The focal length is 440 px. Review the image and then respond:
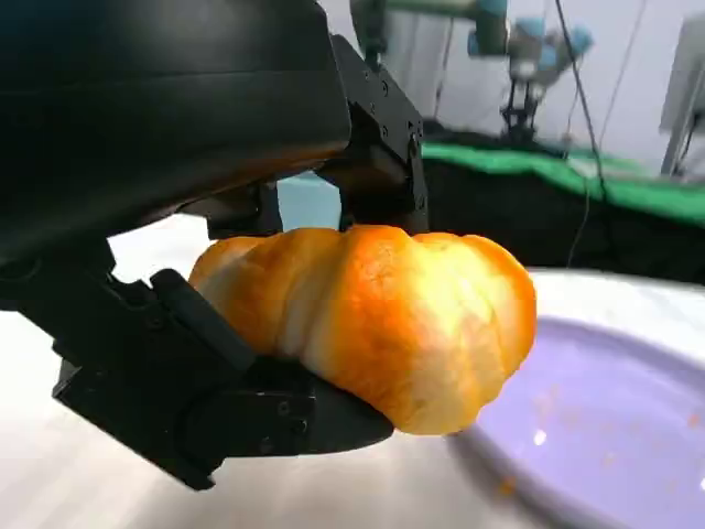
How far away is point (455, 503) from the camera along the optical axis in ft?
0.645

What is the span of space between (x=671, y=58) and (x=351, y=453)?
2.206 meters

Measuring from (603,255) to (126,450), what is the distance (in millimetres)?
855

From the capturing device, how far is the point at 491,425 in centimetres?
25.0

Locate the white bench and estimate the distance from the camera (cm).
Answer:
(66, 484), 17.7 cm

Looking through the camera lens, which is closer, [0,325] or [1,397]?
[1,397]

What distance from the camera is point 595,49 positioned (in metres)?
1.788

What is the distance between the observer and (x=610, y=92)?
1.834 meters

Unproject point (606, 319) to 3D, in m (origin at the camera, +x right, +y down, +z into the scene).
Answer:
(0.251, 0.054, 0.437)

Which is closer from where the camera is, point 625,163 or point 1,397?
point 1,397

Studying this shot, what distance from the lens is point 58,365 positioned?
0.250 m

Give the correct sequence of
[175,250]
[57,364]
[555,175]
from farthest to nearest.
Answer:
[555,175]
[175,250]
[57,364]

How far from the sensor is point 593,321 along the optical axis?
42.6 centimetres

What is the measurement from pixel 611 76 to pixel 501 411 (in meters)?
2.044

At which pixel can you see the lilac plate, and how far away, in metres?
(617, 441), 0.247 metres

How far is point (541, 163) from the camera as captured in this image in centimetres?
78.8

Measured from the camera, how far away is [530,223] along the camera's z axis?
81.8cm

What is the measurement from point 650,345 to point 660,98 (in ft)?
6.515

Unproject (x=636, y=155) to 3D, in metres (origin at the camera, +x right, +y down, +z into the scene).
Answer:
(1.221, -0.487, 1.889)
